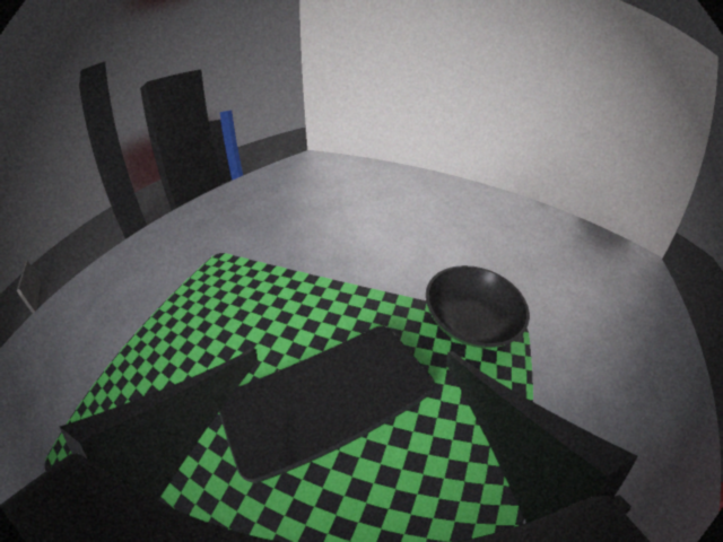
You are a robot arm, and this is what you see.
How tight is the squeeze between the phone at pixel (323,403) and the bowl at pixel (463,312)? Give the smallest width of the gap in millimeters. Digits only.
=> 29
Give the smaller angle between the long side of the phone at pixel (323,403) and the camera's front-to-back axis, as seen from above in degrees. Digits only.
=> 60
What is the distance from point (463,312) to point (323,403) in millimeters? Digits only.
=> 142
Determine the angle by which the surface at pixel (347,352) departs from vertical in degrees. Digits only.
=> 90
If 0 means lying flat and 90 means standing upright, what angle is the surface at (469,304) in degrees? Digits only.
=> 1
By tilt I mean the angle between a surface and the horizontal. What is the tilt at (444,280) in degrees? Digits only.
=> 57
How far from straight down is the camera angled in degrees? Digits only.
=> 50
